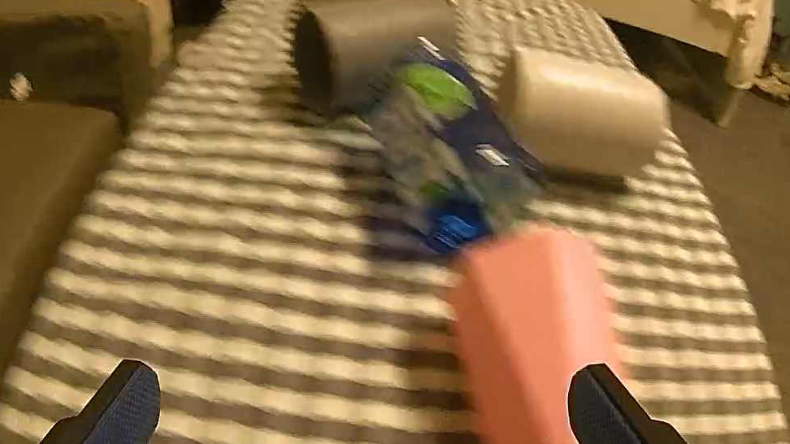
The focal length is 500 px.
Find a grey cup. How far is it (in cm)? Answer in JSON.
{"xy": [347, 44], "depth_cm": 27.8}
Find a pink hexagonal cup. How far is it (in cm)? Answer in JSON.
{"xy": [532, 308], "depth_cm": 16.6}
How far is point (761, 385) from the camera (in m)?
0.202
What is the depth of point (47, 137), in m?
0.596
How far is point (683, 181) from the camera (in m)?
0.310
